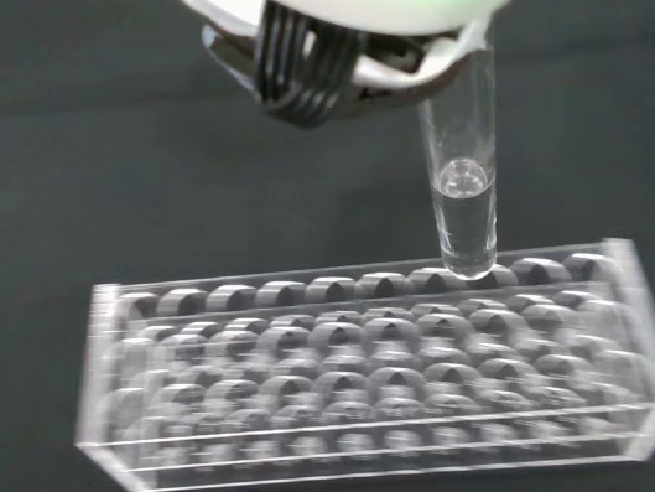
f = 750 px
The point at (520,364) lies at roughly 400 millimeters from the camera.
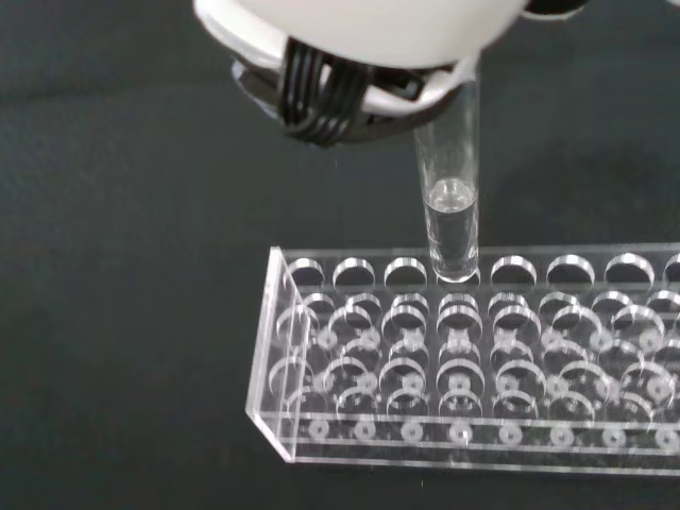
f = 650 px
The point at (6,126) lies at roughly 495 millimeters from the camera.
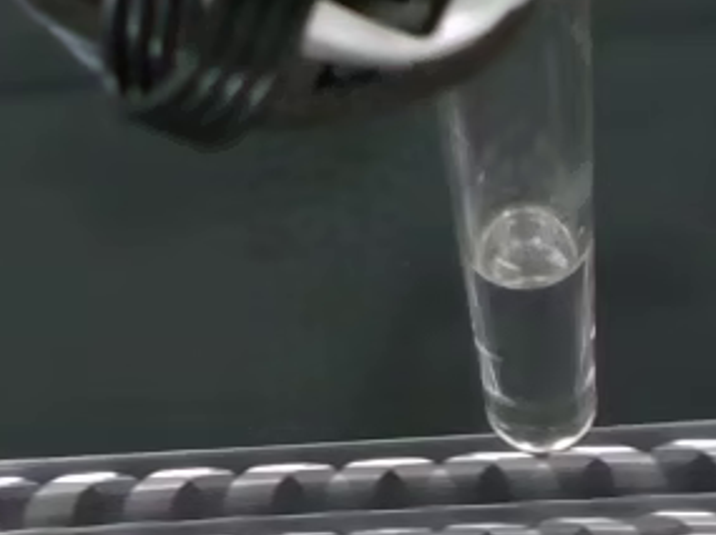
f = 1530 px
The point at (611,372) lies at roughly 461 millimeters from the camera.
